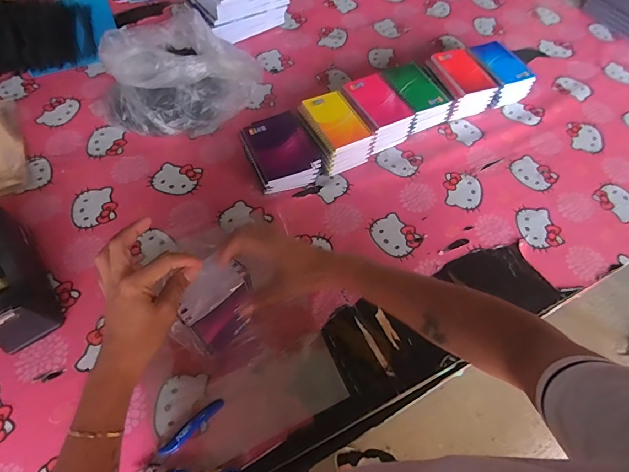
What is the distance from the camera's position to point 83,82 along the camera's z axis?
2.713ft

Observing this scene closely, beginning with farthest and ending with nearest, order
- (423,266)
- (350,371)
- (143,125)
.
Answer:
(143,125) → (423,266) → (350,371)

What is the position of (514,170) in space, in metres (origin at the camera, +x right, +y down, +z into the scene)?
(0.392, -0.131, 0.774)

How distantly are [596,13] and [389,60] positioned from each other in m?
0.62

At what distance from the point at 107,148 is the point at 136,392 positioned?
46.3cm

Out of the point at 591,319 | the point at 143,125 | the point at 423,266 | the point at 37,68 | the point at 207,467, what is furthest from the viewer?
the point at 591,319

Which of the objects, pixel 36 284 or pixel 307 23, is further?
pixel 307 23

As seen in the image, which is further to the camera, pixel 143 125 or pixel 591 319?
pixel 591 319

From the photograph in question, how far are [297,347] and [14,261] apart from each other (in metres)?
0.41

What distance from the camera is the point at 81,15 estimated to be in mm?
932

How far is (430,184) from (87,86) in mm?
752

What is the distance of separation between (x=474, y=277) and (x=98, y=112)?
0.79 m

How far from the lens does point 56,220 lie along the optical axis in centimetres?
65.1

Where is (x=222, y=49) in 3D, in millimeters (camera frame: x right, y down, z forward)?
(-177, -357, 724)

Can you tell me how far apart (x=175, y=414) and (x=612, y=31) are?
1.33m

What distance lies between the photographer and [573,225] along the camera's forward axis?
2.360 ft

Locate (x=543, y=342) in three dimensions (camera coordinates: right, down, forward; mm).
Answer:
(224, 104, 396)

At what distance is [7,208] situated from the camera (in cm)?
66.0

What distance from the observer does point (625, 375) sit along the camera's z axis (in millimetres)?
301

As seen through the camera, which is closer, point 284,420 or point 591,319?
point 284,420

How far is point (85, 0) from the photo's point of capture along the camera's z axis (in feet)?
3.21

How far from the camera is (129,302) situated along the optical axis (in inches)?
14.63

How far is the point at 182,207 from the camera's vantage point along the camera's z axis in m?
0.68
